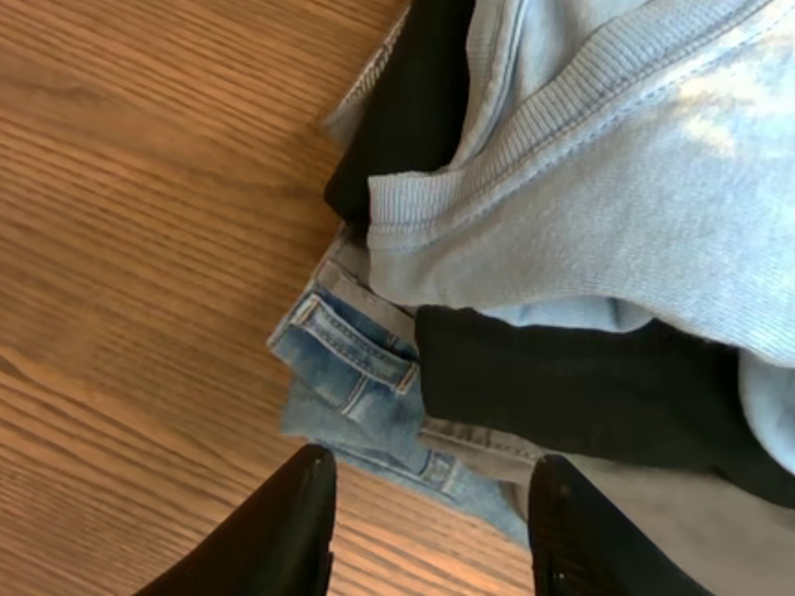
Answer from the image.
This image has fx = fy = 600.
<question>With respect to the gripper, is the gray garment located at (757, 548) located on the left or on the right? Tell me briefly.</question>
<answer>Should be right.</answer>
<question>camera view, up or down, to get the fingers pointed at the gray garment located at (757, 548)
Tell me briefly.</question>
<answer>Down in the wrist-cam view.</answer>
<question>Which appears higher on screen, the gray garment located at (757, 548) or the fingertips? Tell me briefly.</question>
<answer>The fingertips are higher in the image.</answer>
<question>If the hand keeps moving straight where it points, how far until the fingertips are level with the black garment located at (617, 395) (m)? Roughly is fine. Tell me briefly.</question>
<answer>Looks like 0.07 m.</answer>
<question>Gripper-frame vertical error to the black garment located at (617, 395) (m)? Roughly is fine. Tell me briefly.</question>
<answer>It's 0.04 m down in the gripper's frame.</answer>
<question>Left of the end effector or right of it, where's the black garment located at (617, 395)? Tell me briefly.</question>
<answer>Right for the black garment located at (617, 395).</answer>
